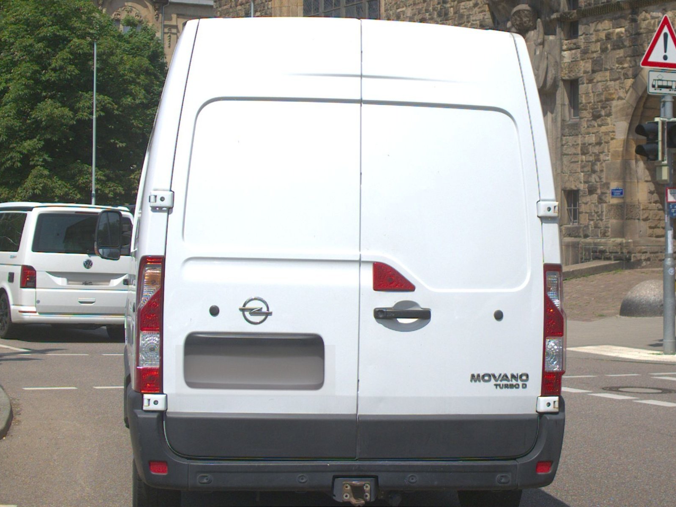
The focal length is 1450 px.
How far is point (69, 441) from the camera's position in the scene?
10143 millimetres

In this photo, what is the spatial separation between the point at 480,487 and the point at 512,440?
10.1 inches

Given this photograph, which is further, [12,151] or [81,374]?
[12,151]

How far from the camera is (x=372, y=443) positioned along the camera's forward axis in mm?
6241

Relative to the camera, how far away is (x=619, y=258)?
34.3m

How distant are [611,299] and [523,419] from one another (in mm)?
23680

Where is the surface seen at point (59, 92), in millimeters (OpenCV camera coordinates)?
(-10180, -5845, 52850)

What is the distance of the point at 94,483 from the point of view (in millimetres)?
8585

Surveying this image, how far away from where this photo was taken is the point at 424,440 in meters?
6.24

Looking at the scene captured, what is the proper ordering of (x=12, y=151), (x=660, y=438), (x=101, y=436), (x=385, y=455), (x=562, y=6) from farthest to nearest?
(x=12, y=151) → (x=562, y=6) → (x=660, y=438) → (x=101, y=436) → (x=385, y=455)

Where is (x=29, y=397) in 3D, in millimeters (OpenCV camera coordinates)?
(-2710, 1257, 12699)

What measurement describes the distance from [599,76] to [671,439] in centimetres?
2495

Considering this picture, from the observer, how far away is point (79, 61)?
5204cm

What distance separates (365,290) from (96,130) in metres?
48.0

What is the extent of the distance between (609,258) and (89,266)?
59.0ft

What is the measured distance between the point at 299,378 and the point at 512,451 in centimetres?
98

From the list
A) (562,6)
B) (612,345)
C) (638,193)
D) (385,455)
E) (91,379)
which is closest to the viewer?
(385,455)

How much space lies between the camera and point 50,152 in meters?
52.2

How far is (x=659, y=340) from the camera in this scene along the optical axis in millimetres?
21703

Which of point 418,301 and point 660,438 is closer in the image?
point 418,301

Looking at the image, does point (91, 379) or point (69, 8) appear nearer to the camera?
point (91, 379)

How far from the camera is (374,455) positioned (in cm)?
626

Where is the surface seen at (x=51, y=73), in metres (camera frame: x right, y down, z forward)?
(-10.46, -6.52, 52.70)
